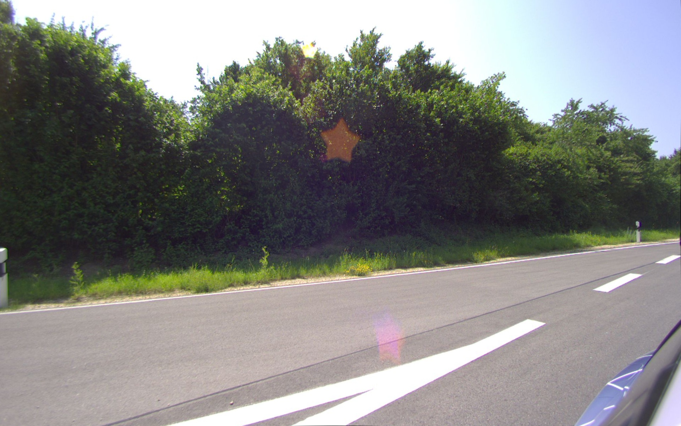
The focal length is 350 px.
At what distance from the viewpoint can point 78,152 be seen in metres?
10.6

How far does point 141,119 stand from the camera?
10885 mm

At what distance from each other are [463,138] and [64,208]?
15716 mm

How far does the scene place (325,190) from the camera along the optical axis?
561 inches

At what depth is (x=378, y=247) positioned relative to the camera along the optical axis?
13.1 m

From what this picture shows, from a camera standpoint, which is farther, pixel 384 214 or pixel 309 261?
pixel 384 214

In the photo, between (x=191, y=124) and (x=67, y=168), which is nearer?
(x=67, y=168)

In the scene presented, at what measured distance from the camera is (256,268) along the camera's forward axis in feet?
31.3

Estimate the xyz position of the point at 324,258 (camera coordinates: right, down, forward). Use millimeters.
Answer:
(-382, 1593, 11645)

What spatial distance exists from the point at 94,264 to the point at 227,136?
5.64 m

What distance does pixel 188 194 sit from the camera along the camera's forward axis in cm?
1203

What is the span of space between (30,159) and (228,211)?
609 centimetres

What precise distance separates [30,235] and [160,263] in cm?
396

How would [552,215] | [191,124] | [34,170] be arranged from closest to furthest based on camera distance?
[34,170], [191,124], [552,215]

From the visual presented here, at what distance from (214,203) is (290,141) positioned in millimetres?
3518

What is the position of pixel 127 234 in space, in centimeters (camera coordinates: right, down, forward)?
(-720, 84, 1214)

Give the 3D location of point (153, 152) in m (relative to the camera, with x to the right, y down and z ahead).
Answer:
(-5.95, -1.77, 11.47)

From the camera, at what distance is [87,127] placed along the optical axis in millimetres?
10843

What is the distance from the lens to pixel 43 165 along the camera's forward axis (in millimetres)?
10058

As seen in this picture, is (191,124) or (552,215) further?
(552,215)

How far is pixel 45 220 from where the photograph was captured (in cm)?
1020

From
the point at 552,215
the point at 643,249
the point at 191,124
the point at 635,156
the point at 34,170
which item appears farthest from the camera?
the point at 635,156

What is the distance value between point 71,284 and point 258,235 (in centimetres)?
590
